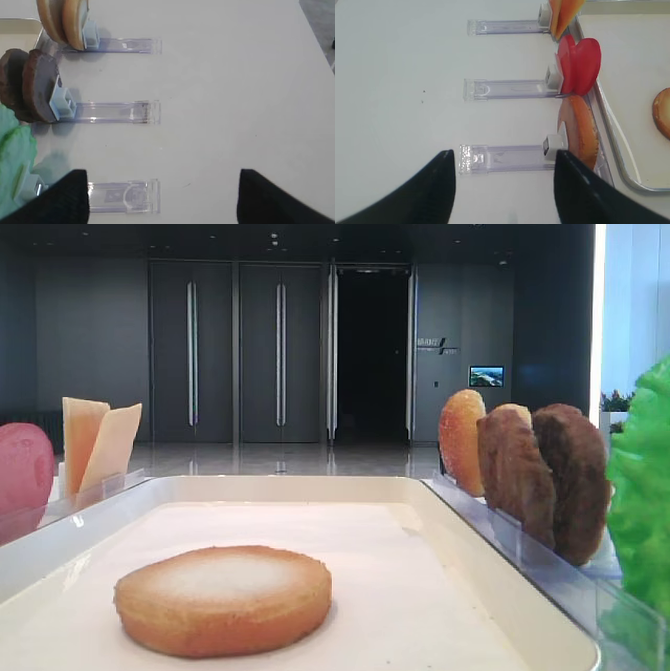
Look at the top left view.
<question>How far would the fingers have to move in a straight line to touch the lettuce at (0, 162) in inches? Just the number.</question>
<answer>7.2</answer>
